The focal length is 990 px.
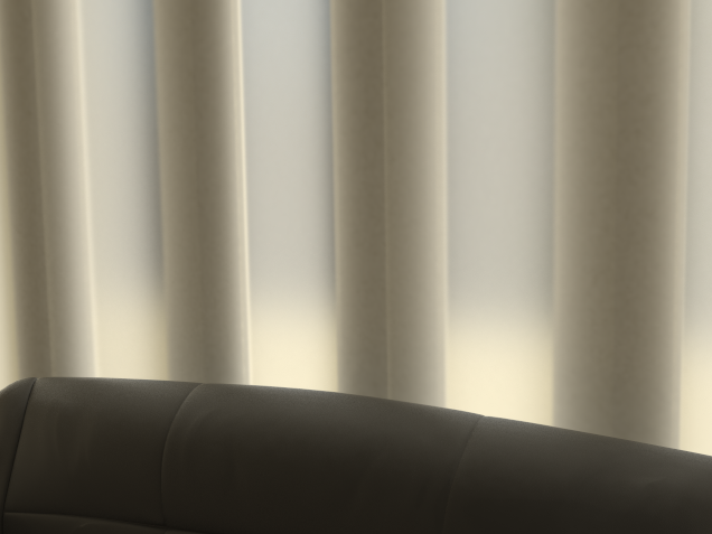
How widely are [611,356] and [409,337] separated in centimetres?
48

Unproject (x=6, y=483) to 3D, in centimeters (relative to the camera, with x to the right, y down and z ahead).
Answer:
(-92, 57, 256)

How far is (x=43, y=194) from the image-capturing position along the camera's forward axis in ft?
9.48

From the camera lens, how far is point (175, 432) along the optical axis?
237 cm

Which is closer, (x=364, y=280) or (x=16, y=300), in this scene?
(x=364, y=280)

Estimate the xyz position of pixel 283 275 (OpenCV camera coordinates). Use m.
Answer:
(-0.19, 0.02, 2.61)

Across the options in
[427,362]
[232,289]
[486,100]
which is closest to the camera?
[486,100]

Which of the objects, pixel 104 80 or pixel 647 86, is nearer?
pixel 647 86

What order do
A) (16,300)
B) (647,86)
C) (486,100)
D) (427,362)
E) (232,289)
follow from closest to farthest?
(647,86) < (486,100) < (427,362) < (232,289) < (16,300)

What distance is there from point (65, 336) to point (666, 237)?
5.65ft

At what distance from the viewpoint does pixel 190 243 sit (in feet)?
8.89

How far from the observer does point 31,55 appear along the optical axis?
9.30 feet

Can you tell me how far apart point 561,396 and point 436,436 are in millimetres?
364

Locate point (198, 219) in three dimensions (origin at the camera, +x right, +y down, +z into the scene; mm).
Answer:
(-430, -129, 2690)

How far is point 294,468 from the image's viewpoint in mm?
2215

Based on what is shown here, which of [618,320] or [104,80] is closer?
[618,320]

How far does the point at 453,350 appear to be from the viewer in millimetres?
2455

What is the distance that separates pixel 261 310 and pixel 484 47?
0.90 meters

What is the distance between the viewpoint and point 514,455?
82.7 inches

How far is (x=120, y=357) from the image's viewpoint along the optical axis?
2.86 metres

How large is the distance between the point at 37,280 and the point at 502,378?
4.70 feet

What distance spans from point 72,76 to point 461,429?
1.50 metres

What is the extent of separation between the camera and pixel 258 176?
260 cm
